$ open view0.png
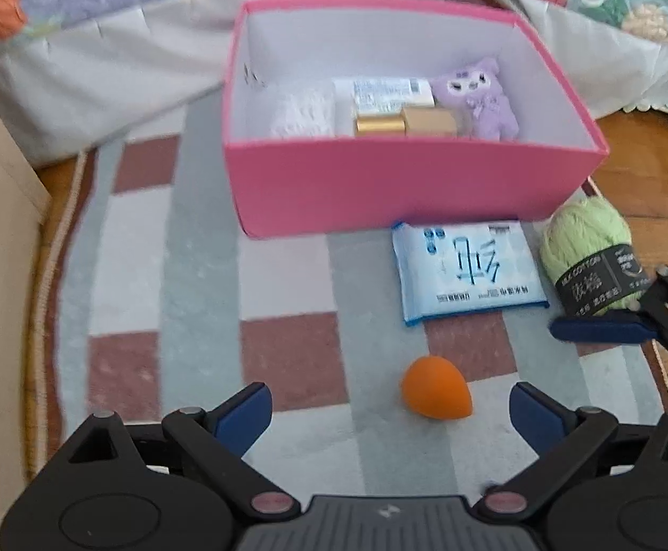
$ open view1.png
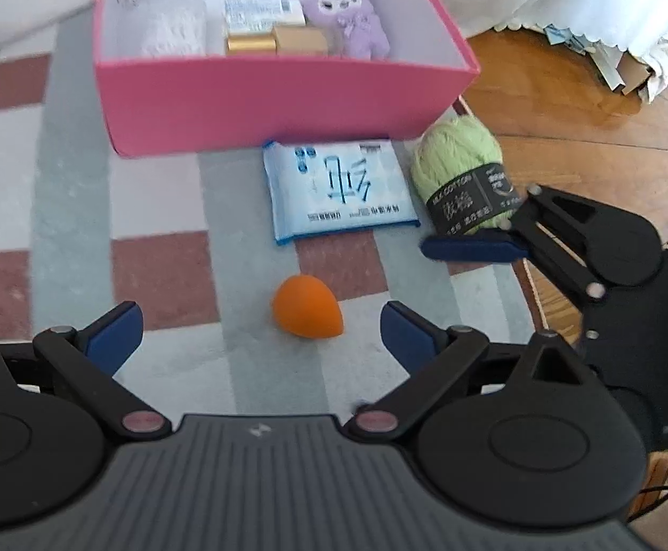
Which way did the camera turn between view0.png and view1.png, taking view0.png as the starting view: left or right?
right

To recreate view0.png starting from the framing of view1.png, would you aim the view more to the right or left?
left

